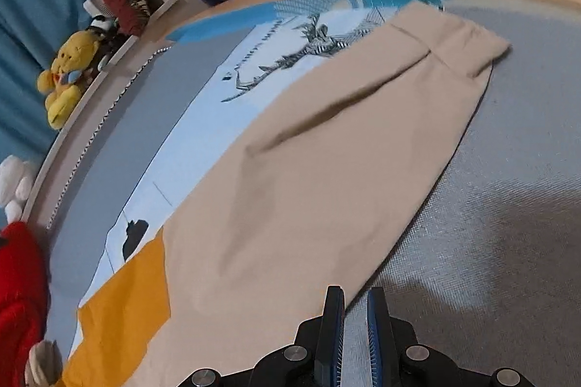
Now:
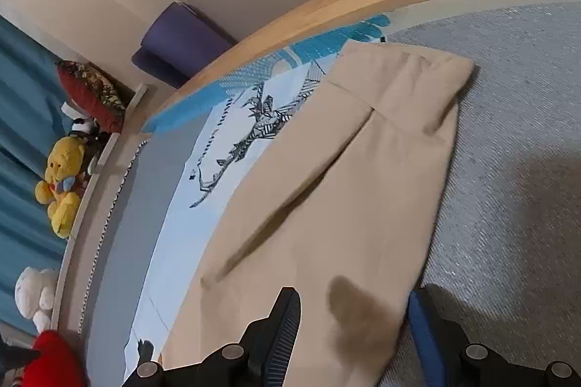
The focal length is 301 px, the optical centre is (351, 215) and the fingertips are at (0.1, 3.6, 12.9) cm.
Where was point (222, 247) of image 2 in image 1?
[273, 123]
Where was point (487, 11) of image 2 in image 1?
[528, 15]
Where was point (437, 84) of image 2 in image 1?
[482, 48]
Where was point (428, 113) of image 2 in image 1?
[472, 65]
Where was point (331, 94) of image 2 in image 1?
[393, 33]
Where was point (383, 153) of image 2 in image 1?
[432, 82]
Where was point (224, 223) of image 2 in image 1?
[275, 106]
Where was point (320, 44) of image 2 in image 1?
out of view
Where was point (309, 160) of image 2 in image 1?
[366, 72]
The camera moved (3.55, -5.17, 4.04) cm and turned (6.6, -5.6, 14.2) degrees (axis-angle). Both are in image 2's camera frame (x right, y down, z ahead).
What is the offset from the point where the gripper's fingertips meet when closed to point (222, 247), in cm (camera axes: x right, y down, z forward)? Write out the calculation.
Same point in image 1: (273, 123)
Lens distortion: too large to triangulate
Depth by eye ≈ 19.0 cm
Right of the camera ≈ -8.8 cm
Down from the camera ≈ 2.1 cm
From the fingertips = (right, down, depth) - fingertips = (-8.8, 2.1, 19.0) - (0.1, 3.6, 12.9) = (-8.9, -1.5, 6.1) cm
Between the fingers? no
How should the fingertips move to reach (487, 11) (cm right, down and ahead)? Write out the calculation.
Same point in image 1: (528, 15)
Lens distortion: too large to triangulate
Depth by eye ≈ 14.3 cm
Right of the camera ≈ 8.6 cm
Down from the camera ≈ -12.9 cm
From the fingertips = (right, down, depth) - fingertips = (8.6, -12.9, 14.3) - (0.1, 3.6, 12.9) = (8.5, -16.5, 1.4) cm
Between the fingers? no
